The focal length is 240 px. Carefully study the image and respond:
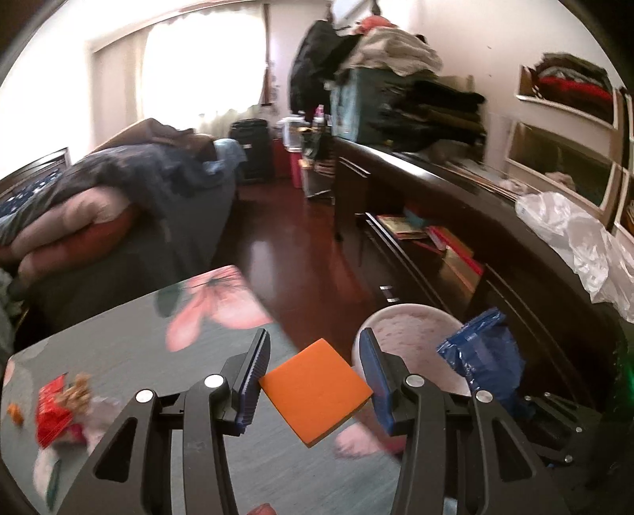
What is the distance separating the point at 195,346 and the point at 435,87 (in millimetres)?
754

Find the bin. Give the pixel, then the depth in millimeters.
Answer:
[408, 321], 438 millimeters

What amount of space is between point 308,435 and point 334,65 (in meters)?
1.17

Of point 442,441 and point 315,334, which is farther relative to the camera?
point 315,334

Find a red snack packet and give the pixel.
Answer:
[55,412]

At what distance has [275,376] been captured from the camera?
0.303ft

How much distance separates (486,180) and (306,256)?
42.50 inches

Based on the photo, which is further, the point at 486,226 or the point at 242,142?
the point at 242,142

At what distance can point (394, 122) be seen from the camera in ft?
1.90

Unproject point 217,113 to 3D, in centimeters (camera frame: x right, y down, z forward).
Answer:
(-113.0, -186.5, 225.0)

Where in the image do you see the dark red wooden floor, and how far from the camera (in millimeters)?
(300, 253), 1437 millimeters

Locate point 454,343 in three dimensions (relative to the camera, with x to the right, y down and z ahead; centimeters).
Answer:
(11.9, 6.0, 17.4)

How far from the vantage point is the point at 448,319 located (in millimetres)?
394

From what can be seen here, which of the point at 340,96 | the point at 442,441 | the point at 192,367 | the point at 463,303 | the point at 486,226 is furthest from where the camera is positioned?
the point at 340,96

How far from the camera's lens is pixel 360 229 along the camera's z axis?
102.4cm

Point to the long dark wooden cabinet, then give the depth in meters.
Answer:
(455,190), 0.408 meters

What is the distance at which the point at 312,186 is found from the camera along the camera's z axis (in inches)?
79.53

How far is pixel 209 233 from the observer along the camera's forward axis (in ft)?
3.29

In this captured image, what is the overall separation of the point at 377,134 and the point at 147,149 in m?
0.79

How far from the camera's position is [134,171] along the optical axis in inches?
14.64

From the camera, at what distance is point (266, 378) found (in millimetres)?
92
